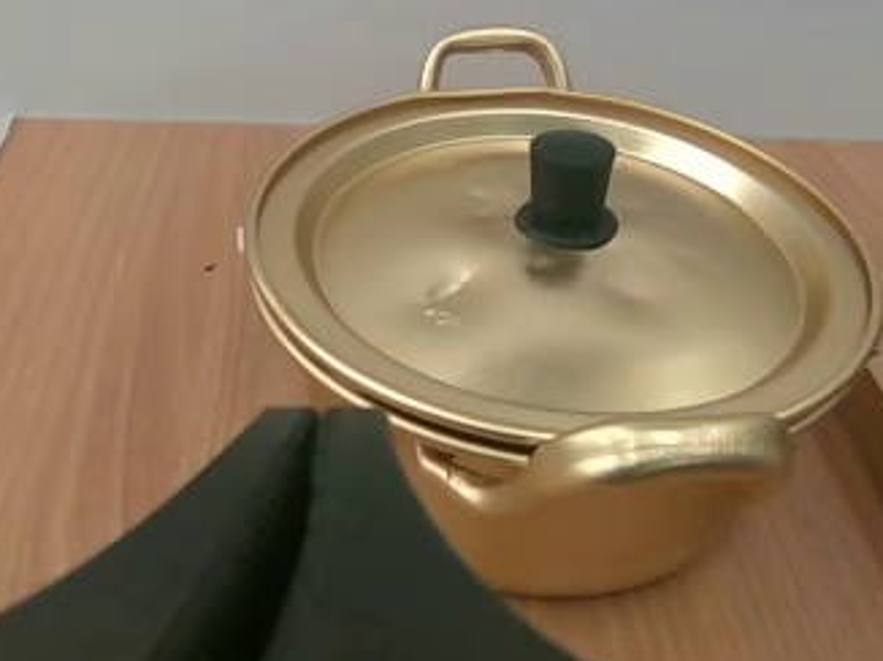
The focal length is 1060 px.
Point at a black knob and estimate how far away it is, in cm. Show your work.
Location: (564, 215)
Edges: (566, 131), (566, 247)
Apparent size = 247 - 131 = 116 px
Actual size ≈ 3.0 cm
Distance = focal length × actual size / apparent size = 1060 × 3.0 / 116 = 27.4 cm
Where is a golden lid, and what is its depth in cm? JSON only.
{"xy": [413, 234], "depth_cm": 28.4}
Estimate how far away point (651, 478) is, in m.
0.19
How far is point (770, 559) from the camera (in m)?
0.29
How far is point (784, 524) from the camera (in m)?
0.30
